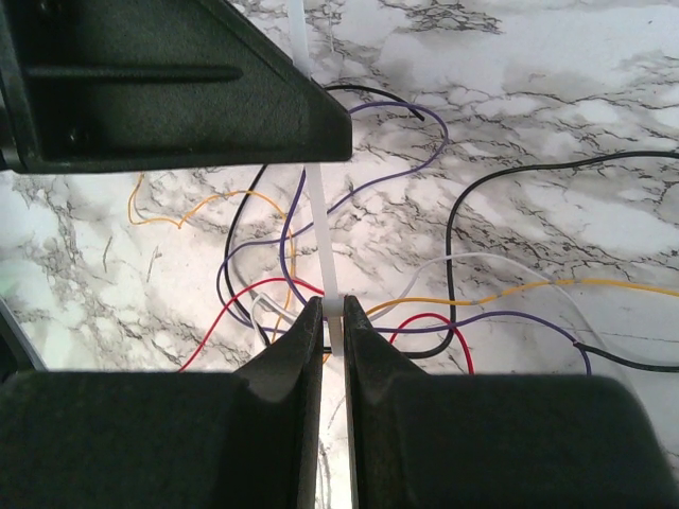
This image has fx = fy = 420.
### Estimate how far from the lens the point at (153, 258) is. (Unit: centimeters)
32.1 centimeters.

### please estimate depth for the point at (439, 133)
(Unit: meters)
0.258 meters.

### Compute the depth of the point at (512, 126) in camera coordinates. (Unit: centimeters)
24.1 centimeters.

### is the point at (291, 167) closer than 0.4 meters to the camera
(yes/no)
Yes.

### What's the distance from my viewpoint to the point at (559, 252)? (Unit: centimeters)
21.2 centimeters.

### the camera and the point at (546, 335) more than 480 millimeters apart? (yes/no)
No.

